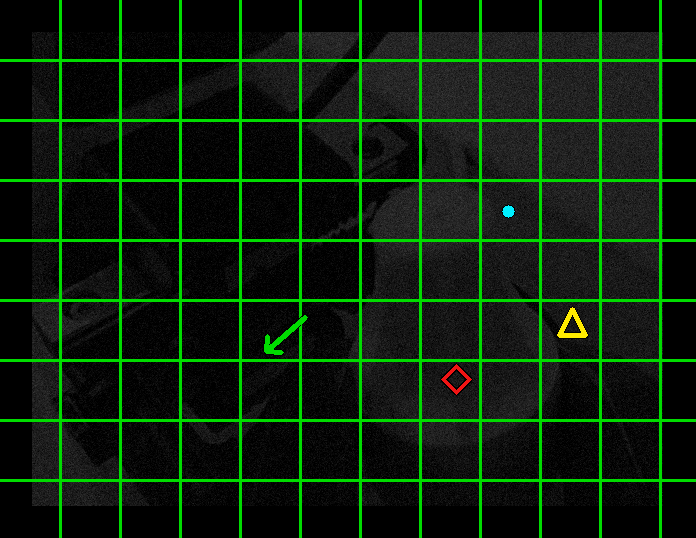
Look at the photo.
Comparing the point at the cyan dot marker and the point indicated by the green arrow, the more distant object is the point at the cyan dot marker.
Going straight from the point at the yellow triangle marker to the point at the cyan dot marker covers 74 millimeters.
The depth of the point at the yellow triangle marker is 299 millimeters.
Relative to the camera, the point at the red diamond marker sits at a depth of 80 millimeters.
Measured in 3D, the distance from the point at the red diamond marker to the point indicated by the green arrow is 73 millimeters.
